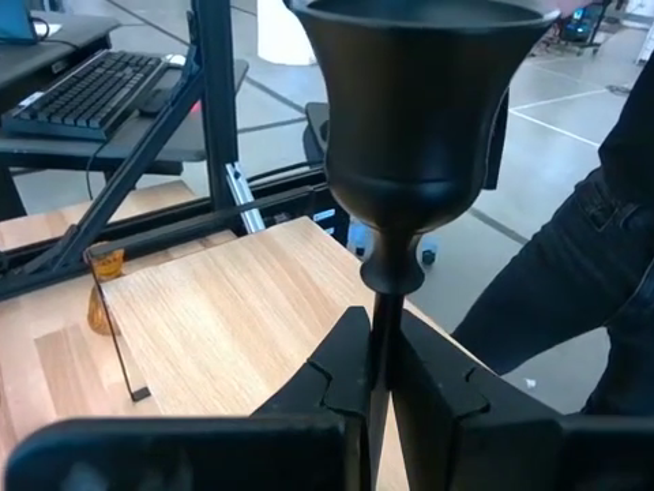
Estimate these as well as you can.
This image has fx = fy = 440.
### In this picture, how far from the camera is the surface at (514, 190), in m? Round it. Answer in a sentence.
The range from the camera to the surface at (514, 190) is 2.29 metres.

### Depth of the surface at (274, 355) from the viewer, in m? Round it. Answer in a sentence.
The camera sees the surface at (274, 355) at a depth of 0.30 metres.

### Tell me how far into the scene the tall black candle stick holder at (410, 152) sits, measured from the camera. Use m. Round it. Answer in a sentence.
Measured from the camera, the tall black candle stick holder at (410, 152) is 0.07 metres away.

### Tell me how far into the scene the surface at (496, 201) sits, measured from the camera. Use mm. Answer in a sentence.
In this image, the depth of the surface at (496, 201) is roughly 2203 millimetres.

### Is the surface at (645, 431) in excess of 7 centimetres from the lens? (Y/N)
N

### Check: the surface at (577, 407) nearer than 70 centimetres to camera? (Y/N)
N

